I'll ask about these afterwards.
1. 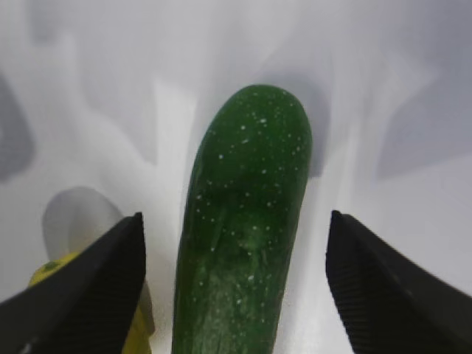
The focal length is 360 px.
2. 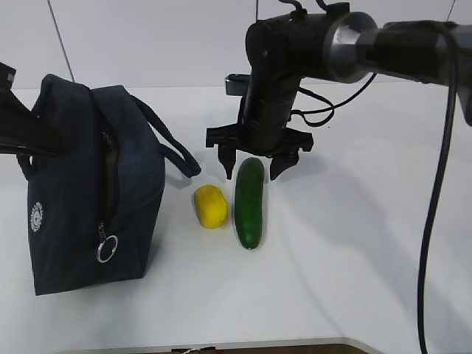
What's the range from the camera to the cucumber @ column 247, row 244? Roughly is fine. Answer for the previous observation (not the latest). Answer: Looks like 12 centimeters.
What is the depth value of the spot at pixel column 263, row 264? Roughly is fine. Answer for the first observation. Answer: Around 12 centimeters.
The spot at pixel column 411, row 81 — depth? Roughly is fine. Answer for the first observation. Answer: Roughly 14 centimeters from the viewpoint.
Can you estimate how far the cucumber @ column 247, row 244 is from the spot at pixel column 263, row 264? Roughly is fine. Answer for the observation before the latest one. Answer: About 1 centimeter apart.
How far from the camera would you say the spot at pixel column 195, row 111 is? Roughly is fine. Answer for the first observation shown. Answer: Estimated at 15 centimeters.
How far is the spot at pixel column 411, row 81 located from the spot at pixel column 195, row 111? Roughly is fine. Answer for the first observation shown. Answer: 9 centimeters or so.
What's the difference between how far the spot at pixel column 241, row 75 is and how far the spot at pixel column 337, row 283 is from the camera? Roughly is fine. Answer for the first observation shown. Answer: 4 centimeters more distance.
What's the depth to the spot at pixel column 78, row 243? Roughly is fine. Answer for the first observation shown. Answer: Roughly 17 centimeters.
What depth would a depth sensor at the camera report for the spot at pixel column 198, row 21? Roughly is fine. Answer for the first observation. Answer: I'd estimate 14 centimeters.
